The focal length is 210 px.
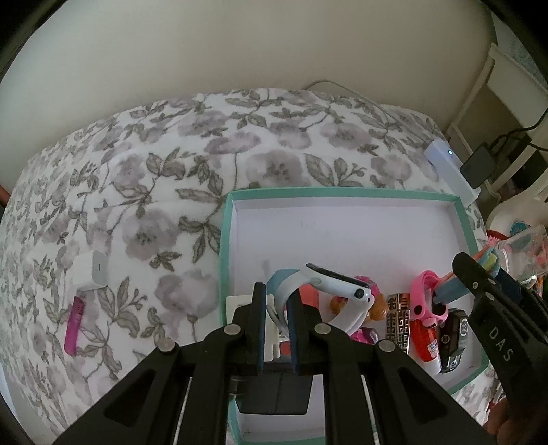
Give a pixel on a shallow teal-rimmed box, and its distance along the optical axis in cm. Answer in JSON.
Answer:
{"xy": [224, 240], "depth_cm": 17.0}

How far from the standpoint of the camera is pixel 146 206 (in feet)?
0.657

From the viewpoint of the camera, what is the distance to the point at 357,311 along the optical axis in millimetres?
106

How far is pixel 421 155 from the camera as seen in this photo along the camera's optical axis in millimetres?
255

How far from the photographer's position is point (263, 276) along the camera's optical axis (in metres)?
0.184

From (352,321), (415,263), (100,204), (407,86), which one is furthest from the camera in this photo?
(407,86)

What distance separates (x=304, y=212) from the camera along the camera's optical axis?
0.680ft

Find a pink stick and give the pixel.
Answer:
(73, 325)

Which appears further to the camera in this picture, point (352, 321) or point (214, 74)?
point (214, 74)

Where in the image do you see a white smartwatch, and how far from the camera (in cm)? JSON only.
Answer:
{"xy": [339, 284], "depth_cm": 10.0}

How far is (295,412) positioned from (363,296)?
104 millimetres

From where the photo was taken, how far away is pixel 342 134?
26.0 cm

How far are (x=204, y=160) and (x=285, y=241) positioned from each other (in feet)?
0.453

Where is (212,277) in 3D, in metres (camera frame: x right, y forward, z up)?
(-0.056, 0.186, -0.038)

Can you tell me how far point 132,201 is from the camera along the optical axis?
0.709ft

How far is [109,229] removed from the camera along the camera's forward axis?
0.664 feet

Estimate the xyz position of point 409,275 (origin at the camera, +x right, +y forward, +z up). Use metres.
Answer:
(0.142, 0.184, -0.041)

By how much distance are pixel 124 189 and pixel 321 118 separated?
29.4 centimetres

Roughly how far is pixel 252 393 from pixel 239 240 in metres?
0.133

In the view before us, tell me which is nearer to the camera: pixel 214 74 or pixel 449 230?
pixel 449 230

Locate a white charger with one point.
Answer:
[90, 270]
